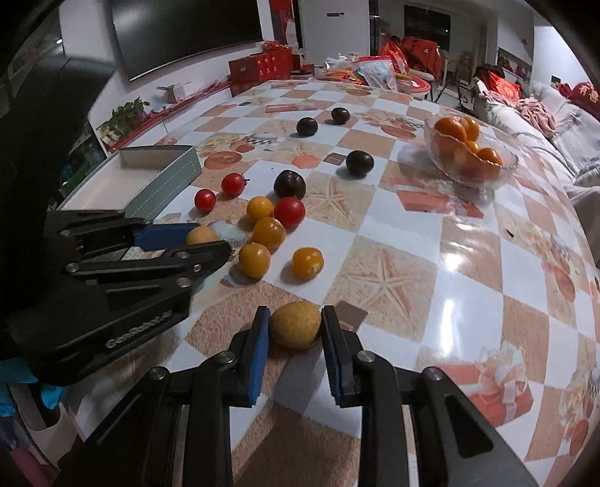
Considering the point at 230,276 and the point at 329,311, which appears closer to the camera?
the point at 329,311

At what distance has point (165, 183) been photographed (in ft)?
0.646

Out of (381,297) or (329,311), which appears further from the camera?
(381,297)

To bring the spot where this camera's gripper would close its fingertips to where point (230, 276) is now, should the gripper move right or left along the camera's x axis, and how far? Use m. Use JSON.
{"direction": "left", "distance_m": 0.045}

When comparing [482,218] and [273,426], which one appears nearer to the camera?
[273,426]

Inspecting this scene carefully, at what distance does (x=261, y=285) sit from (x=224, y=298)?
2.7cm

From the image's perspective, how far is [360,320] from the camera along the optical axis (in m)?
0.128

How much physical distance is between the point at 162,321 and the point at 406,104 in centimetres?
50.6

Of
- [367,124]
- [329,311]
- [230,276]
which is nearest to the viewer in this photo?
[329,311]

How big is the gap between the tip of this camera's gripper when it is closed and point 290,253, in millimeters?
51

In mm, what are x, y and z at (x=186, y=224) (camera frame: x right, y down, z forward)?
(-80, -24, 157)

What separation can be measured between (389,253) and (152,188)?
214 mm

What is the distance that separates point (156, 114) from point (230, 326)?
7.033ft

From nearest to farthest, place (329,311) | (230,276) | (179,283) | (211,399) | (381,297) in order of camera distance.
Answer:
(211,399), (179,283), (329,311), (381,297), (230,276)

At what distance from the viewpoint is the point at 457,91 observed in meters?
1.589

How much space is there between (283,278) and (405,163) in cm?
18.9

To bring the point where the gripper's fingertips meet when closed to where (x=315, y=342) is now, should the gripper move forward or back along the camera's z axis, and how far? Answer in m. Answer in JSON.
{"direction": "back", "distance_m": 0.020}

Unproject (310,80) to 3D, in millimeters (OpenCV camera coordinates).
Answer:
(42, -457, 471)

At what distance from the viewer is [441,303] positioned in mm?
127

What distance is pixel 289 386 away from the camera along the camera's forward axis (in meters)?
0.110

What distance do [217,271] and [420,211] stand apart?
0.568 feet

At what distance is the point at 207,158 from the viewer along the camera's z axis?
26.2cm

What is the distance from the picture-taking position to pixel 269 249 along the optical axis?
15.7 cm

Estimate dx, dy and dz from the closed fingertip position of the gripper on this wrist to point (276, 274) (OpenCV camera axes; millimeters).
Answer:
(-13, -24, 24)

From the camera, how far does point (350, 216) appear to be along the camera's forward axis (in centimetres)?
17.8

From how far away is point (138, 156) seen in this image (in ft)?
0.877

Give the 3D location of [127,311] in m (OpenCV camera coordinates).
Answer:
(-0.058, 0.019, 0.064)
